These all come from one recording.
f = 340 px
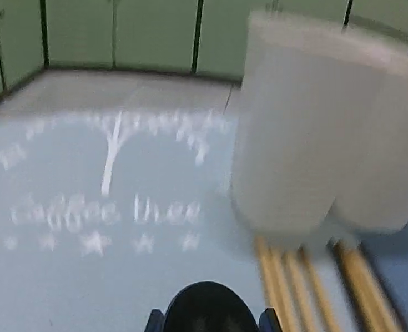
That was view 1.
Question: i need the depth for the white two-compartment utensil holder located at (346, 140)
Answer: 175 millimetres

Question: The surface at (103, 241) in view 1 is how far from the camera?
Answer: 191 millimetres

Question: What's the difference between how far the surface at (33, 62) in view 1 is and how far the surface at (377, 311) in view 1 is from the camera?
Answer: 1596 millimetres

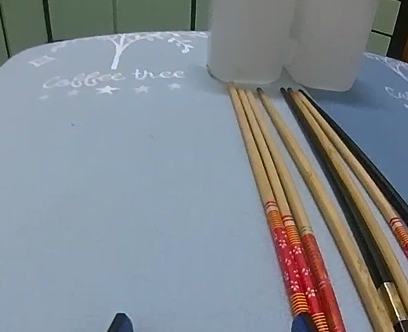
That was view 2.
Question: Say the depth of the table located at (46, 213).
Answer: 161 millimetres

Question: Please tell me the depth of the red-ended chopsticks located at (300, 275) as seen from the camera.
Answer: 136 millimetres

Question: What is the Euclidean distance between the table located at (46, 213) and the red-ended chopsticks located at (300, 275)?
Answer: 128 millimetres

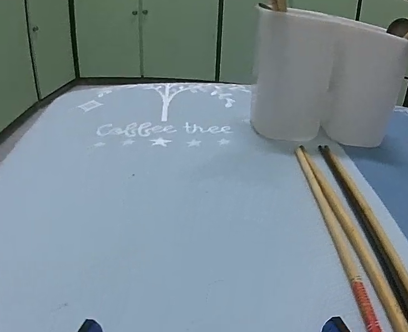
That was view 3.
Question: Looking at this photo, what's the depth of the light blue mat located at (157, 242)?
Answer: 196 millimetres

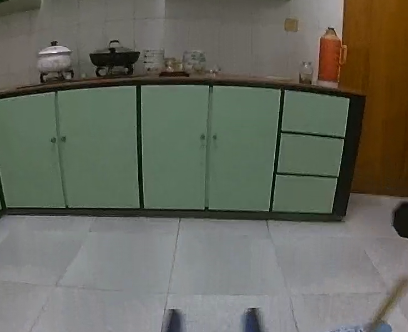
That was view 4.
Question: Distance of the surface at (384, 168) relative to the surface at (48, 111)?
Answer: 2332 millimetres

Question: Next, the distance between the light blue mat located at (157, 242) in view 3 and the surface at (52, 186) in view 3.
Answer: 106 millimetres

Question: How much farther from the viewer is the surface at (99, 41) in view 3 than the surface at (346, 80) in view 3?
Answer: 1685 millimetres

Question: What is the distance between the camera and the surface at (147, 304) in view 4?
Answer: 1213 millimetres

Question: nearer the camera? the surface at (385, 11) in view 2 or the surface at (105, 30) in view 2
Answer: the surface at (385, 11) in view 2

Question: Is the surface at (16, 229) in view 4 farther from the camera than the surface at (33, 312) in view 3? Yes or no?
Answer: yes

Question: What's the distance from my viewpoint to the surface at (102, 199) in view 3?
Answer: 230 millimetres

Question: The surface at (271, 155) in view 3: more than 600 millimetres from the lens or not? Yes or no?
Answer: no

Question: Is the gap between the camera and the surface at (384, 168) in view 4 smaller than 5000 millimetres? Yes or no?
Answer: yes

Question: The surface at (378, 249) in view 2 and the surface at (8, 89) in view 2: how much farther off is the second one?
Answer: 138 millimetres

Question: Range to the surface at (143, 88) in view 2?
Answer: 275 millimetres

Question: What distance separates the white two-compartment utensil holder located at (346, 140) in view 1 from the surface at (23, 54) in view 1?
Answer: 1928 millimetres

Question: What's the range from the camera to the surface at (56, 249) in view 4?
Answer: 1552 millimetres

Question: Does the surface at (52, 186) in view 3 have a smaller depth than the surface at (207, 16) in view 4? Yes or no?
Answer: yes

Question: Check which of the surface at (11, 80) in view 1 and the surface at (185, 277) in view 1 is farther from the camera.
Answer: the surface at (11, 80) in view 1

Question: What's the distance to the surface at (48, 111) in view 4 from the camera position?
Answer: 1733 millimetres

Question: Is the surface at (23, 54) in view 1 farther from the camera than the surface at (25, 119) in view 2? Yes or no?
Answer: yes

